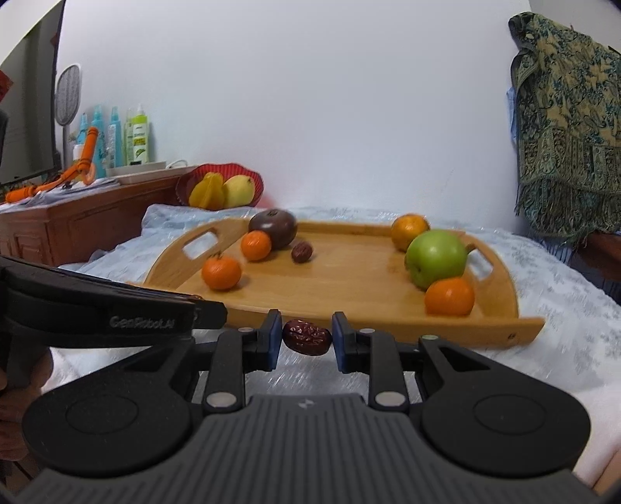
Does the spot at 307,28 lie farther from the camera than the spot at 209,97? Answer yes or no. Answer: No.
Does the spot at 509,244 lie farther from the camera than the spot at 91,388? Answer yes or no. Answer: Yes.
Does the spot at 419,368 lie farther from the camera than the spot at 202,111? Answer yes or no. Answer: No.
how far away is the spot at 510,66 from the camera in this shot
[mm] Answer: 538 millimetres.
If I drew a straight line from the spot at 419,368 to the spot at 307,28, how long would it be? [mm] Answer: 848 millimetres.
